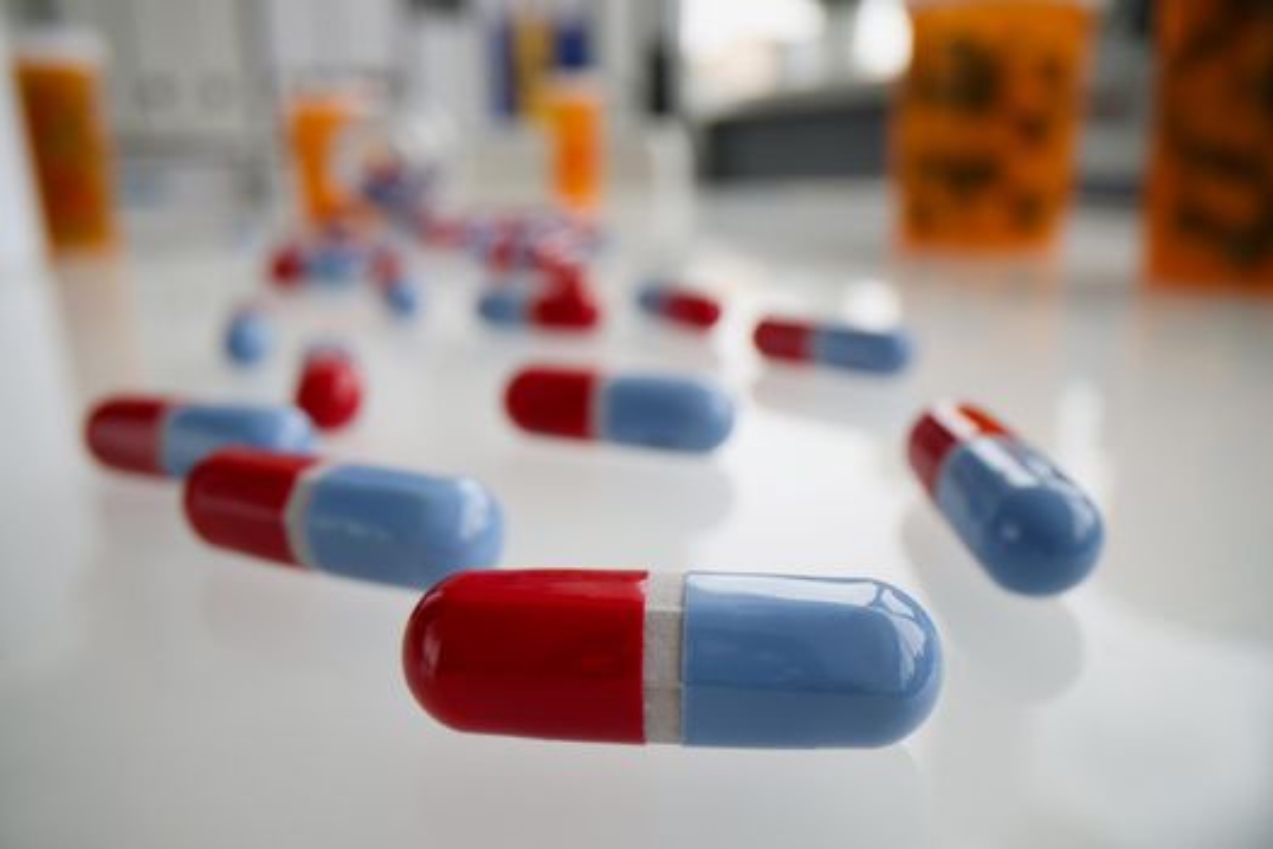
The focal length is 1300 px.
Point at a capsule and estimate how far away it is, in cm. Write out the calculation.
Position in the image: (675, 658)
Edges: (403, 648), (937, 668)
Size in pixels = sqrt((937 - 403)^2 + (668 - 648)^2) = 534 px
True size ≈ 2.1 cm
Depth = focal length * true size / size in pixels = 1300 * 2.1 / 534 = 5.1 cm
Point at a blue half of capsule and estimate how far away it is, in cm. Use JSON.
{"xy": [803, 663], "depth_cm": 5.0}
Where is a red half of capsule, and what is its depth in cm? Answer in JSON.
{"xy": [532, 653], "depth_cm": 5.1}
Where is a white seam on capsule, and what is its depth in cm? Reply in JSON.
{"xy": [663, 656], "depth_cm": 5.1}
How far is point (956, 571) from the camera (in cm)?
7.0
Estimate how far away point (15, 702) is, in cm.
6.0
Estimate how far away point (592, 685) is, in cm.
5.0
